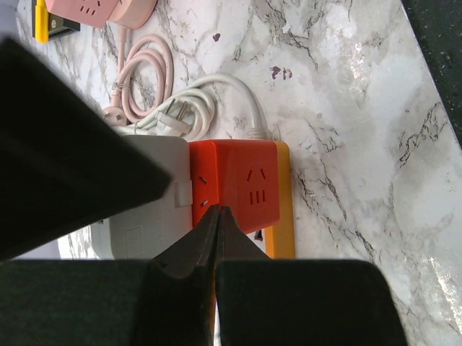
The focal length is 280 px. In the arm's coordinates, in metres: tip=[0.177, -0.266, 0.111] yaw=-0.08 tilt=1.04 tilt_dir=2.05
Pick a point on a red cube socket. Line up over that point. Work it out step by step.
Red cube socket: pixel (233, 171)
Where the gripper would land: (220, 212)
Gap right in the image: about -0.003 m
Gap up in the image: about 0.022 m
Image right, in the arm's axes = (cos(yaw), sin(yaw)) = (cos(-0.08), sin(-0.08)) = (0.997, -0.080)
Image up, in the arm's axes = (-sin(yaw), cos(yaw)) = (0.080, 0.997)
Move = gap right * image right + gap up * image up = -0.003 * (0.997, -0.080) + 0.022 * (0.080, 0.997) = (-0.001, 0.022) m
Goal = tip + move = (0.177, -0.266) + (-0.001, 0.022) = (0.176, -0.244) m
Length of the move = sqrt((-0.001)^2 + 0.022^2) = 0.022 m
Lined up before moving (within 0.02 m)? 0.022 >= 0.02, so no
